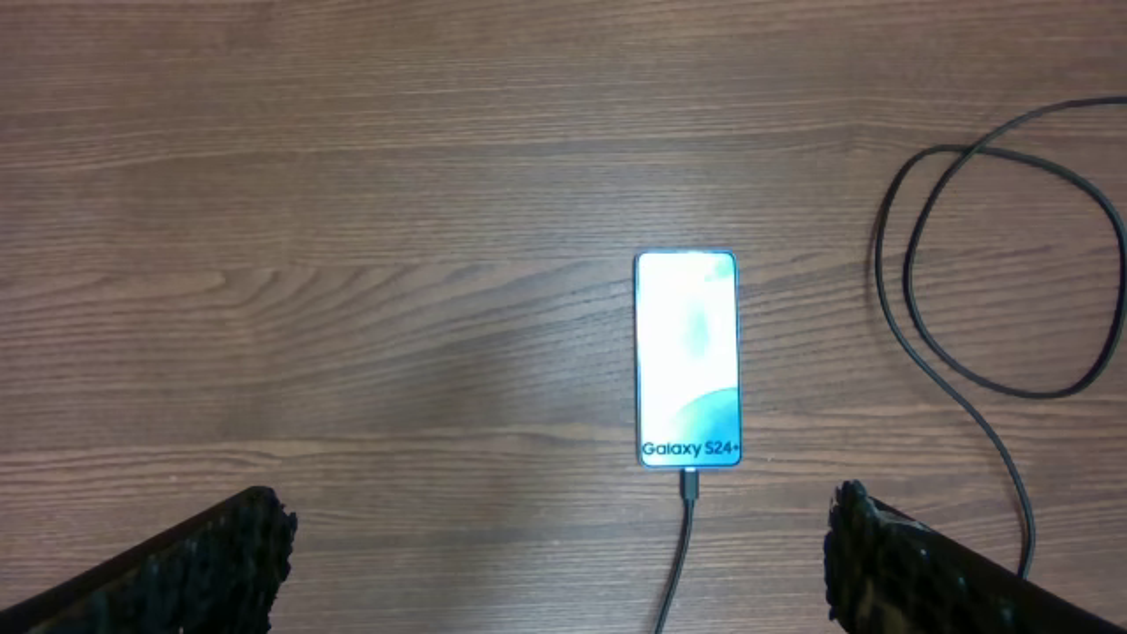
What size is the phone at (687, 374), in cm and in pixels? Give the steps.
Actual size ≈ 15.6 cm
Edge pixels: (685, 250), (689, 466)
Apparent size = √((689 - 685)² + (466 - 250)²) = 216 px
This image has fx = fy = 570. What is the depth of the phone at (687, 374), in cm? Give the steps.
Depth = focal length · actual size / apparent size = 570 · 15.6 / 216 = 41.2 cm
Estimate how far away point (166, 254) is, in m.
0.415
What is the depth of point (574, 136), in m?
0.436
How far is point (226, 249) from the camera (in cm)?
41.7
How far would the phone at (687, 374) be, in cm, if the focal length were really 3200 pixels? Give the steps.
Depth = focal length · actual size / apparent size = 3200 · 15.6 / 216 = 231.1 cm
